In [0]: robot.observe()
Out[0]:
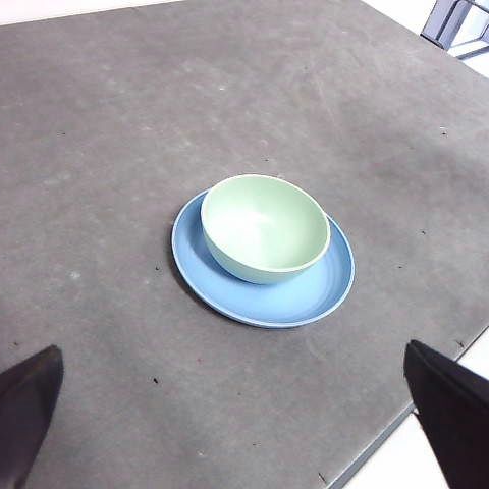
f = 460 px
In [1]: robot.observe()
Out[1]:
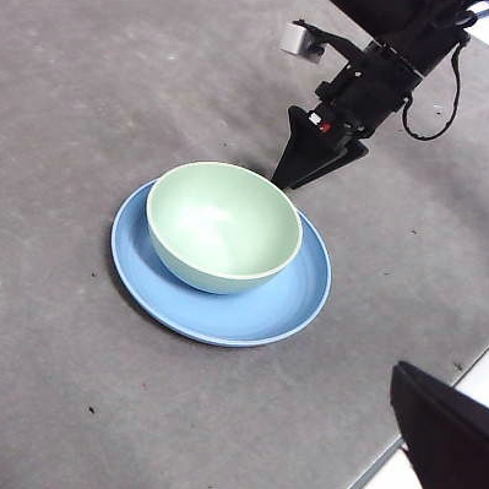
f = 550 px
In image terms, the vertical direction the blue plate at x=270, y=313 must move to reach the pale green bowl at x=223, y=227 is up.
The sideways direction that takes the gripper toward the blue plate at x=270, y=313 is right.
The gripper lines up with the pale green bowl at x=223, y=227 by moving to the right.
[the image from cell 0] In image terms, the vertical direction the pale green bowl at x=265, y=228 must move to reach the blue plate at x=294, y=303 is down.
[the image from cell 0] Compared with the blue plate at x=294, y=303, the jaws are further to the left in the image.
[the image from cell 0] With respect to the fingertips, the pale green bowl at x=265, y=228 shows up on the right side of the frame.
